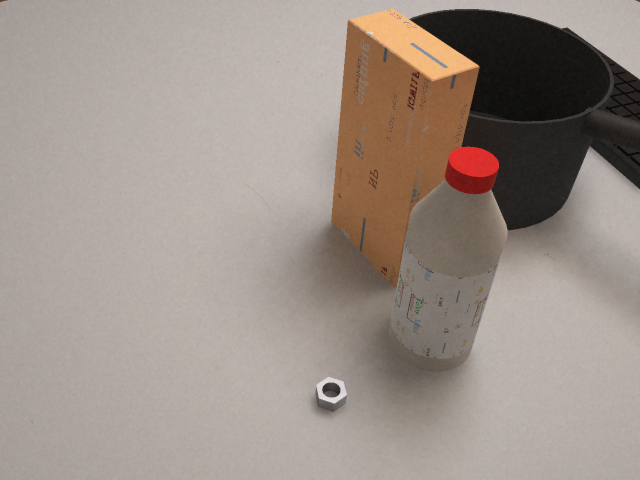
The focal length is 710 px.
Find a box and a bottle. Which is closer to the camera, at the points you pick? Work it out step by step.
Box: at (395, 130), depth ≈ 49.1 cm
Bottle: at (448, 264), depth ≈ 43.7 cm
Comparison: 43.7 < 49.1
Answer: bottle
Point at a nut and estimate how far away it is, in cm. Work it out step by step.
Location: (333, 387)
Edge pixels: (327, 377), (334, 410)
Size in pixels = sqrt((334 - 327)^2 + (410 - 377)^2) = 34 px
Physical size ≈ 2.3 cm
Distance from the camera = focal length * physical size / size in pixels = 710 * 2.3 / 34 = 48.0 cm
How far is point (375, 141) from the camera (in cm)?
51.8
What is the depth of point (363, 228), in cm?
57.8
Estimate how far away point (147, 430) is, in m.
0.463
